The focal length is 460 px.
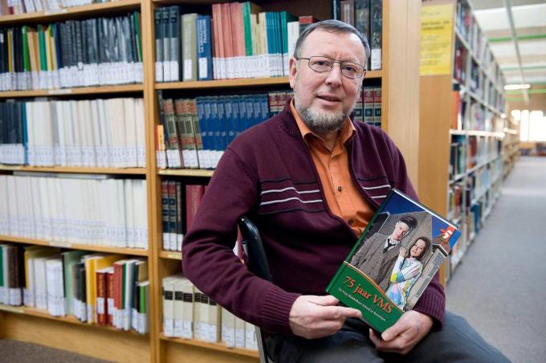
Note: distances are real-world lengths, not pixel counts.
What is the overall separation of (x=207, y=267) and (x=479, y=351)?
2.20 feet

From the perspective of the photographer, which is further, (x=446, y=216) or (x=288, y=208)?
(x=446, y=216)

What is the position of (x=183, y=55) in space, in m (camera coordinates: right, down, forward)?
(-0.39, -0.55, 2.02)

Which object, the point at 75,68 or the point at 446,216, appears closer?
the point at 75,68

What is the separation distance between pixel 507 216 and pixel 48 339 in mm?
5846

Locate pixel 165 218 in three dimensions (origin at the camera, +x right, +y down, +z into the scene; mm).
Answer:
(-494, 172, 2121)

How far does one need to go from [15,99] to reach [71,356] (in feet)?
4.56

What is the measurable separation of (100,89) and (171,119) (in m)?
0.39

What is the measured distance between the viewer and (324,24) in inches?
51.1

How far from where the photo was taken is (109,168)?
2.17m

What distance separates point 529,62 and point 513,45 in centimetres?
261

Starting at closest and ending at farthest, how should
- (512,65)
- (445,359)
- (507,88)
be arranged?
(445,359) < (512,65) < (507,88)

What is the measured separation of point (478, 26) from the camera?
446 cm

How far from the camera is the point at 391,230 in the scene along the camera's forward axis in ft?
3.54

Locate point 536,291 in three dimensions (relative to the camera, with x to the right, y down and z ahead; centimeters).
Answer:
(190, 79, 331)

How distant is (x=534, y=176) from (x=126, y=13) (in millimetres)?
12789

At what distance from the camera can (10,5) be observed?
7.63 ft

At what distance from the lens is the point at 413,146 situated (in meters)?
2.05

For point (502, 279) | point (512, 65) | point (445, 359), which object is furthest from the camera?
point (512, 65)

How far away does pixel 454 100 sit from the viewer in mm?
3230

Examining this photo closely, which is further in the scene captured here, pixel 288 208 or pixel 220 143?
pixel 220 143

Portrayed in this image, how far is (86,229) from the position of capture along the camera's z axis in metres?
2.24

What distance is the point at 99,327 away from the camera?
2322mm
